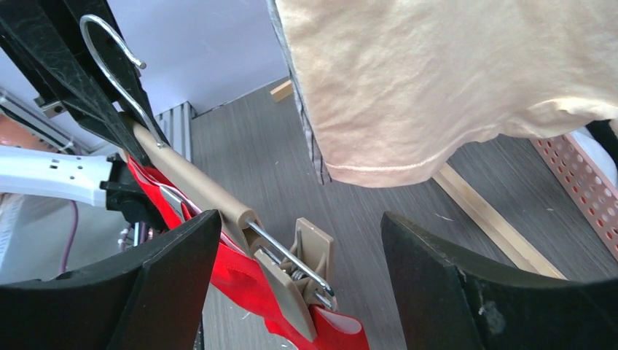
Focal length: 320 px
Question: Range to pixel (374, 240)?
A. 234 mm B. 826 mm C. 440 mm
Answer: C. 440 mm

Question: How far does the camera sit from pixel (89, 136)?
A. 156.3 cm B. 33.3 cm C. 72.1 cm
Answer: C. 72.1 cm

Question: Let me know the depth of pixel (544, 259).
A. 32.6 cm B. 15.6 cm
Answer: A. 32.6 cm

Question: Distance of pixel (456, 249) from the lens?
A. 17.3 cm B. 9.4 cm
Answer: B. 9.4 cm

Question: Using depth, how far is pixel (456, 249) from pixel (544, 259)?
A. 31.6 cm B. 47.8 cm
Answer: A. 31.6 cm

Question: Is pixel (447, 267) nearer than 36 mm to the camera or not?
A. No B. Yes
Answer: A. No

